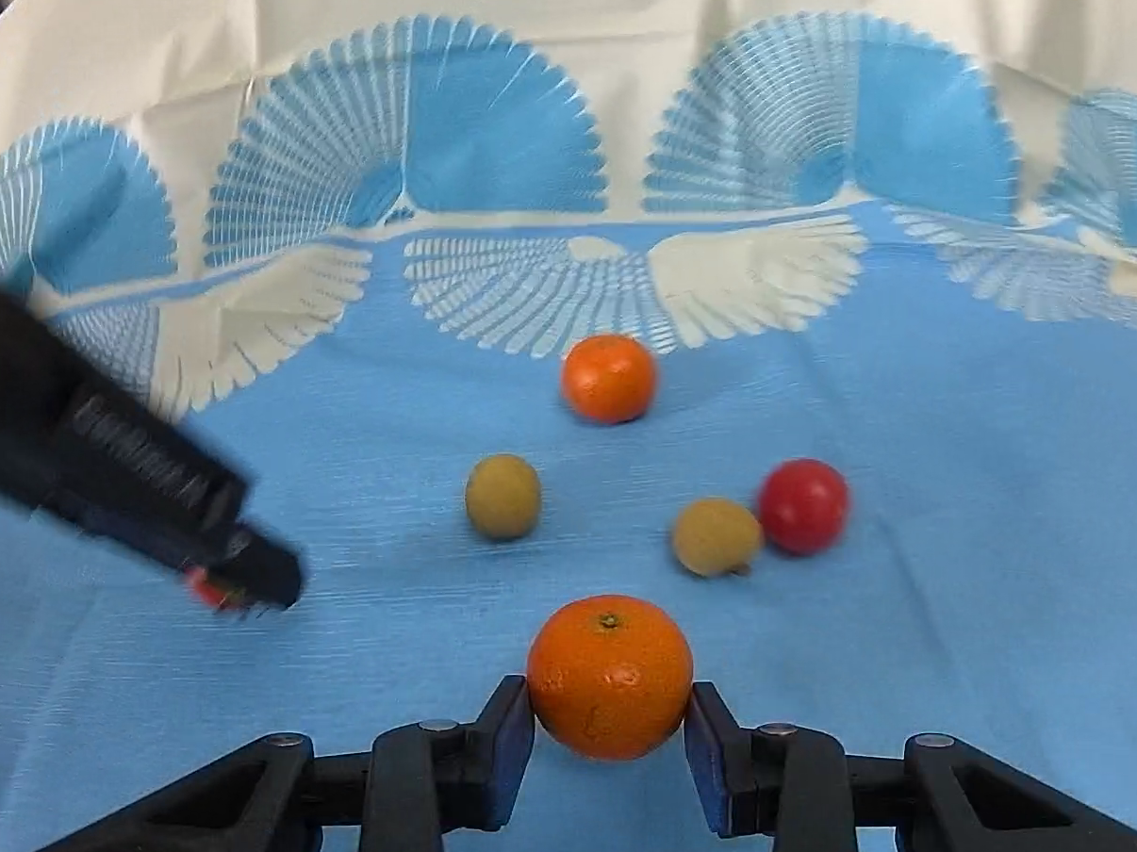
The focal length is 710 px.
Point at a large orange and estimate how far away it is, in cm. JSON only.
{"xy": [609, 663], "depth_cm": 12.6}
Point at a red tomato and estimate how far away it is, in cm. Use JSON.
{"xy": [803, 500], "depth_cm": 21.2}
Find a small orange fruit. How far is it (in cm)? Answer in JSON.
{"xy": [609, 377], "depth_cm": 26.1}
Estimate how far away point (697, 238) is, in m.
0.38
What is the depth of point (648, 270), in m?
0.36
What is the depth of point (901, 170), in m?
0.39
